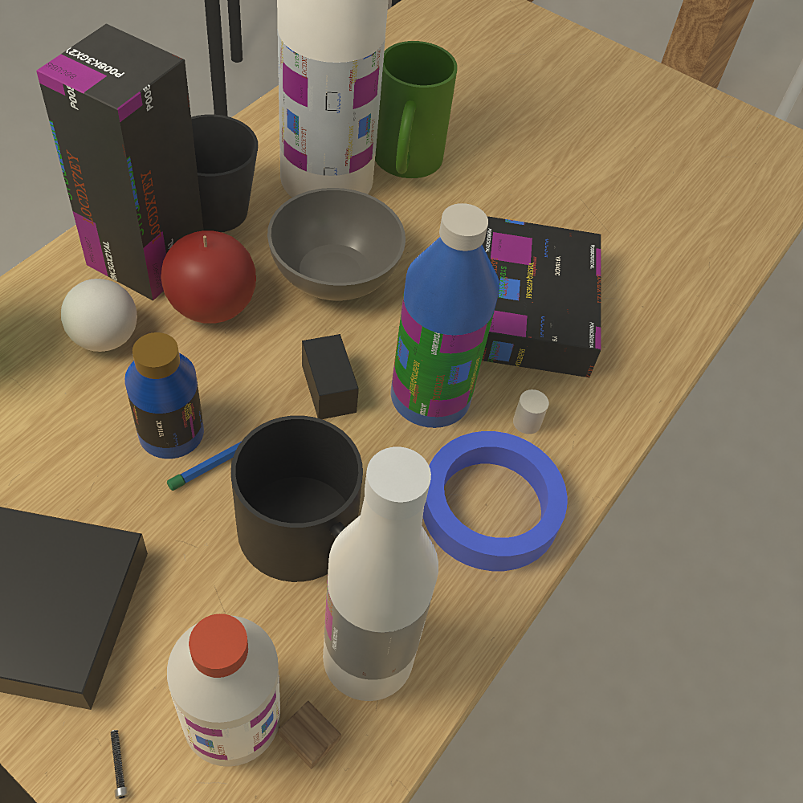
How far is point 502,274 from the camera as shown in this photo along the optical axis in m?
0.784

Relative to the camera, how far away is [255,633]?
0.520m

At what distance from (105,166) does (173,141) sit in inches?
2.12

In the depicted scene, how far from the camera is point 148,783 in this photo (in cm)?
56.1

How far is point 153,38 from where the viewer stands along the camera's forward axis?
2.311 meters

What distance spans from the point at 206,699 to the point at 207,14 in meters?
1.577

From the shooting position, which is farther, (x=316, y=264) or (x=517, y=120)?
(x=517, y=120)

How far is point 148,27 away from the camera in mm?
2334

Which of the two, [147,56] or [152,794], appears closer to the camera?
[152,794]

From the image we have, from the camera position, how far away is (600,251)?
811 mm

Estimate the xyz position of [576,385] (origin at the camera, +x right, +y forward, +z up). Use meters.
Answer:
(0.144, 0.770, 0.014)

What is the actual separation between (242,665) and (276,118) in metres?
0.612

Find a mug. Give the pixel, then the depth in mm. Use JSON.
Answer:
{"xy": [295, 490], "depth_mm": 683}

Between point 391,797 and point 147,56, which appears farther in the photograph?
point 147,56

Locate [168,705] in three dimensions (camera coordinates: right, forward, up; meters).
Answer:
(-0.147, 0.589, -0.191)

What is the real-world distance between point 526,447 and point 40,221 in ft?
5.006

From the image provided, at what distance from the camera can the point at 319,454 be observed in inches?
26.05

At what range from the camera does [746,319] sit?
1.931 metres
